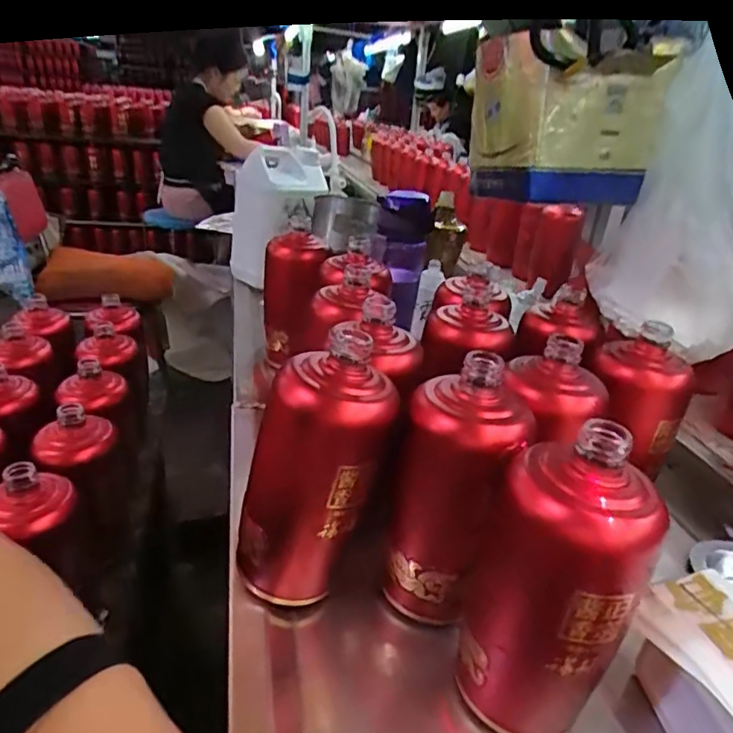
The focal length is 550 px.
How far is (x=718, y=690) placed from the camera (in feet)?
0.988

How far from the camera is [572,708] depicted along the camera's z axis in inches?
12.44

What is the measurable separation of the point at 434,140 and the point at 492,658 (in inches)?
102.21

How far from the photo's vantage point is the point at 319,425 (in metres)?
0.339

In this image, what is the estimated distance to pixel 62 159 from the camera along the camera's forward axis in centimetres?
225.0

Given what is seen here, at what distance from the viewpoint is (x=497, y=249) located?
3.908 ft

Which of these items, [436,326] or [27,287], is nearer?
[436,326]

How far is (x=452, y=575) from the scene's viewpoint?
361 millimetres

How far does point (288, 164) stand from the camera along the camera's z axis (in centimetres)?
97.0

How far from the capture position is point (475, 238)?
1.231 metres

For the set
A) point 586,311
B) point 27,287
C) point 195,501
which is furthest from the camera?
point 195,501

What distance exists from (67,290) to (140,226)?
950mm

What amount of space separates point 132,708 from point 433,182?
1494 millimetres

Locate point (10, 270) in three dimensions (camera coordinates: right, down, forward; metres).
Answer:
(-0.871, -0.236, 1.336)

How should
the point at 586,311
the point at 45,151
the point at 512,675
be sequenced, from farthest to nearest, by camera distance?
the point at 45,151
the point at 586,311
the point at 512,675

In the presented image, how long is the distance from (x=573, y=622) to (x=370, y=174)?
6.439 ft

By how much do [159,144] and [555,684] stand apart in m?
2.282

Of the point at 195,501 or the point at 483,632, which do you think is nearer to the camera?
the point at 483,632

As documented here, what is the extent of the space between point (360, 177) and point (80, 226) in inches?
55.58

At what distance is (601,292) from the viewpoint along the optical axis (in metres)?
0.534

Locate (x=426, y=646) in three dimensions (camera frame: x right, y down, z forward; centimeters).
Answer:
(4.1, 19.3, 37.7)

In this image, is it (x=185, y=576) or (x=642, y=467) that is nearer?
(x=642, y=467)

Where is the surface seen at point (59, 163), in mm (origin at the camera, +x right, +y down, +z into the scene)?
(-1306, -865, 2331)
